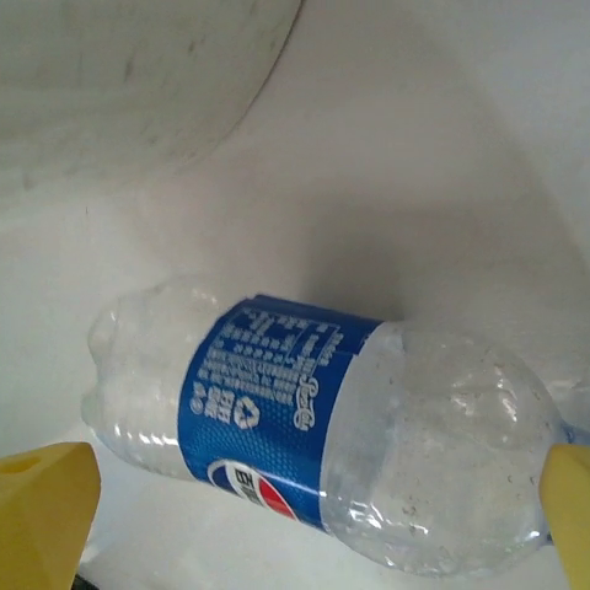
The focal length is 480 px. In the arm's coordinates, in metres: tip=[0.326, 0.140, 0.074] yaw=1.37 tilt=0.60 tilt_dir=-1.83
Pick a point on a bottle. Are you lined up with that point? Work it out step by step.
Bottle: pixel (328, 429)
Spot straight below the gripper: (339, 446)
Offset right in the image ≈ -0.004 m
Offset up in the image ≈ 0.002 m
Image right, in the arm's axes = (cos(yaw), sin(yaw)) = (cos(1.37), sin(1.37)) = (0.199, 0.980)
Image up, in the arm's axes = (-sin(yaw), cos(yaw)) = (-0.980, 0.199)
Move = offset right · image right + offset up · image up = -0.004 · (0.199, 0.980) + 0.002 · (-0.980, 0.199) = (-0.003, -0.004) m
Target = tip + move = (0.326, 0.140) + (-0.003, -0.004) = (0.323, 0.136) m
Distance to move = √((-0.003)² + (-0.004)²) = 0.005 m
Lined up (within 0.02 m)? 0.005 < 0.02, so yes
